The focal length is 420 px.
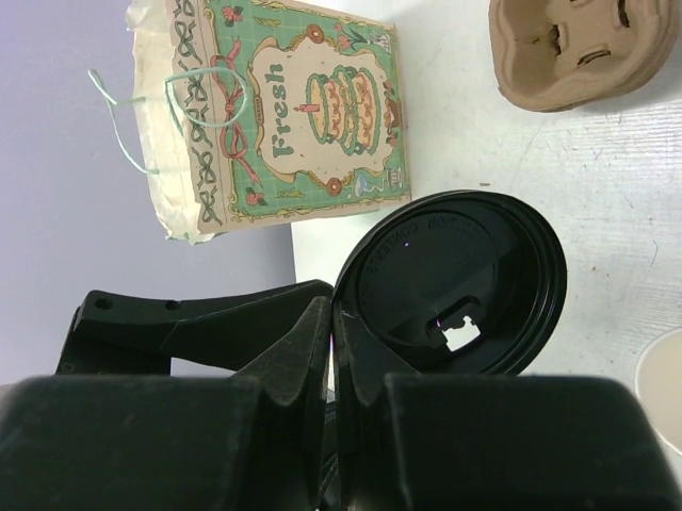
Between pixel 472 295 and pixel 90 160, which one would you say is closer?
pixel 472 295

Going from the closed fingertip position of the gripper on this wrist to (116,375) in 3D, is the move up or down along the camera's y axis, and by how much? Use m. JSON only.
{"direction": "down", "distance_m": 0.038}

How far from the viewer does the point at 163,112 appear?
391 millimetres

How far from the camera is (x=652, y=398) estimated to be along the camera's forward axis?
0.255m

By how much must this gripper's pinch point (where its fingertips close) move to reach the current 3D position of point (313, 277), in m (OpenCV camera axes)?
(-0.039, 0.021, 0.564)

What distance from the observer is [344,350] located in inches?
3.74

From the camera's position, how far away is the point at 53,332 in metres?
0.594

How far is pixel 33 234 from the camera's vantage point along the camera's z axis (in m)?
0.566

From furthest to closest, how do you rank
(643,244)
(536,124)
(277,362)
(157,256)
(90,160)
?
(157,256) → (90,160) → (536,124) → (643,244) → (277,362)

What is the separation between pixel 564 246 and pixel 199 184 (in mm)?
317

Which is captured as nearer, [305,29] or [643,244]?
[643,244]

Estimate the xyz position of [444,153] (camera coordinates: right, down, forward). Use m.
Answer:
(0.115, -0.109, 0.454)

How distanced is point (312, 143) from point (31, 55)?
0.424 m

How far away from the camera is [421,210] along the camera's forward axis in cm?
14.8

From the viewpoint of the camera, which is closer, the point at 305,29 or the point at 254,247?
the point at 305,29

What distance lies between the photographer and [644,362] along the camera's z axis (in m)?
0.259

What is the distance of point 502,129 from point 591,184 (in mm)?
98

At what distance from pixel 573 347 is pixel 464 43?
0.309m

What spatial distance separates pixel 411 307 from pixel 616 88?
0.214 meters

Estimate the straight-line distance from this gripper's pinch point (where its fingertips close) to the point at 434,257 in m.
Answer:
0.043

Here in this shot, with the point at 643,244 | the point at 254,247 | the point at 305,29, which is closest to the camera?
the point at 643,244

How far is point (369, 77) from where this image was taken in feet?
1.465

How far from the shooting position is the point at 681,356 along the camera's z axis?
0.264 m

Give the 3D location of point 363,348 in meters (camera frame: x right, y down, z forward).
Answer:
(0.006, 0.021, 0.095)

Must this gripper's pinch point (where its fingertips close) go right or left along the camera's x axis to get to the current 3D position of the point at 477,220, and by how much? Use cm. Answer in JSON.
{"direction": "right", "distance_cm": 5.5}

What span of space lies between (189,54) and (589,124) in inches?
12.77

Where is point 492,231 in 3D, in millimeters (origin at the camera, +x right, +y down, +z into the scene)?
(59, -9, 160)
